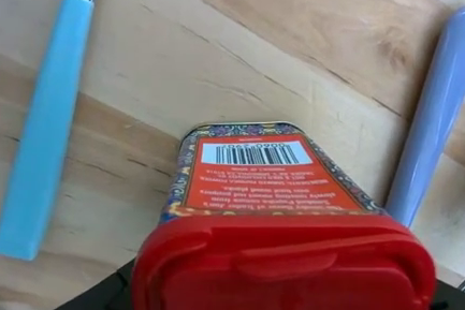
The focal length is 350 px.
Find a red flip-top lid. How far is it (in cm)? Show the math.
Location: (269, 293)
Endpoints: (133, 292), (432, 292)
Size in pixels = 432 - 133 = 299 px
Actual size ~ 4.8 cm
Depth = focal length * actual size / size in pixels = 350 * 4.8 / 299 = 5.6 cm
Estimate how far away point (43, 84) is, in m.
0.11
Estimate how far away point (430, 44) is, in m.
0.12
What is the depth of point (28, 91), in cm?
11.4
